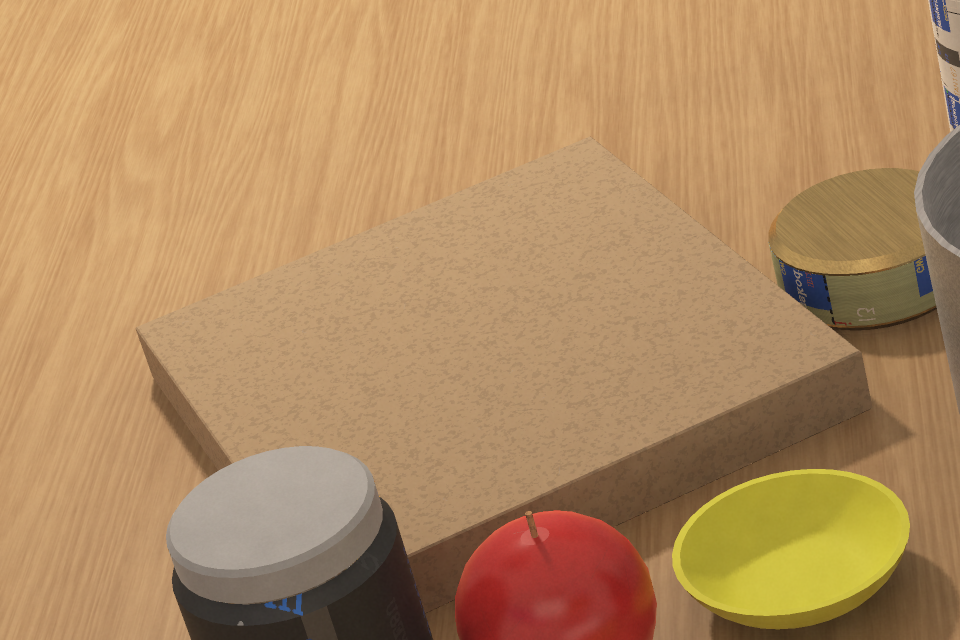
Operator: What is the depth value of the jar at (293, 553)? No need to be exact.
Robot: About 92 centimetres
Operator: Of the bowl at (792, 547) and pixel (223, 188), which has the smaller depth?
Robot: The bowl at (792, 547)
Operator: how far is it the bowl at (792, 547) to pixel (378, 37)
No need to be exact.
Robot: About 59 centimetres
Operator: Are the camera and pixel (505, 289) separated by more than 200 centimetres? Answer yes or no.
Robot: No
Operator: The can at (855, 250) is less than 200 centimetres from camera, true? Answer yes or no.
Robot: Yes
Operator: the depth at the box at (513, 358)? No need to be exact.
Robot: About 116 centimetres
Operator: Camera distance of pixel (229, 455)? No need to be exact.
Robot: About 114 centimetres
